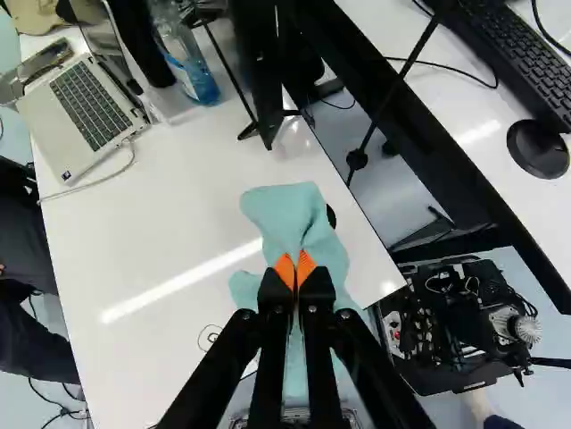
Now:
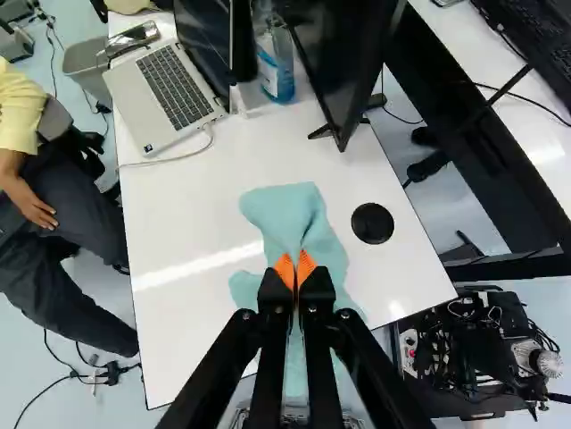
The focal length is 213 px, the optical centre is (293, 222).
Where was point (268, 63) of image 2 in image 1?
[176, 65]
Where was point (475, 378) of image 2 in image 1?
[461, 350]
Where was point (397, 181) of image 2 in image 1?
[336, 172]
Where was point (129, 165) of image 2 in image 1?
[51, 197]
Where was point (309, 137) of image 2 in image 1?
[238, 138]
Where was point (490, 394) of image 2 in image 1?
[477, 364]
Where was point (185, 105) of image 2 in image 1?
[101, 123]
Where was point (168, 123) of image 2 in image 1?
[85, 145]
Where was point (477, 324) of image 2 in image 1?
[456, 297]
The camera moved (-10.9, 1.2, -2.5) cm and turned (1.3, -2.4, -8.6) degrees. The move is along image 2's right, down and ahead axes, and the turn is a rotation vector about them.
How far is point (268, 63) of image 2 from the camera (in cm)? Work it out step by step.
Same point in image 1: (176, 65)
Lens distortion: small
With the camera's turn undone = (176, 65) rotated by (-1.3, 2.4, 8.6) degrees = (212, 61)
Disparity in x = 212 - 268 = -56 px
Pixels from centre = 212 - 293 = -81 px
Depth = (focal length · move right - pixels from centre · move ahead) / disparity = (213 · (-10.9) - (-81) · (-2.5)) / (-56) = (-2321.7 - 202.5) / (-56) = -2524.2 / (-56) = 45.1 cm
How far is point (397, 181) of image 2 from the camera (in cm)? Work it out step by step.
Same point in image 1: (336, 172)
Lens distortion: small
With the camera's turn undone = (336, 172) rotated by (-1.3, 2.4, 8.6) degrees = (352, 184)
Disparity in x = 352 - 397 = -45 px
Pixels from centre = 352 - 293 = 59 px
Depth = (focal length · move right - pixels from centre · move ahead) / disparity = (213 · (-10.9) - 59 · (-2.5)) / (-45) = (-2321.7 - (-147.5)) / (-45) = -2174.2 / (-45) = 48.3 cm
